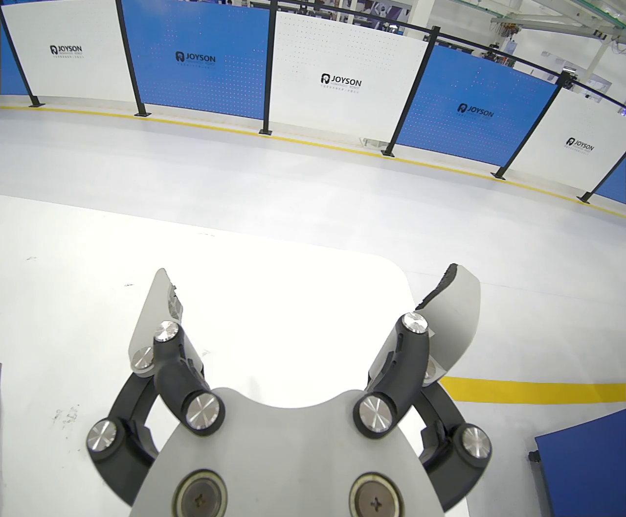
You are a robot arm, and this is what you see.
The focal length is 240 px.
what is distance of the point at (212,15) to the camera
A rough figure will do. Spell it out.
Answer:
One hundred eighty-one centimetres
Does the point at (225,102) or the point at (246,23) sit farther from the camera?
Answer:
The point at (225,102)
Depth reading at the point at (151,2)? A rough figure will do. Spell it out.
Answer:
One hundred seventy-six centimetres
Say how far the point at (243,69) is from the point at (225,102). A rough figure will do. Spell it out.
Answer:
Thirty-six centimetres
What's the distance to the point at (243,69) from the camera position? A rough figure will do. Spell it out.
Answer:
Two hundred nine centimetres
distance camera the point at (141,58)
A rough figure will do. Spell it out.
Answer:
Two hundred five centimetres
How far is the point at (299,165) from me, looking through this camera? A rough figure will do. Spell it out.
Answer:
Two hundred nine centimetres
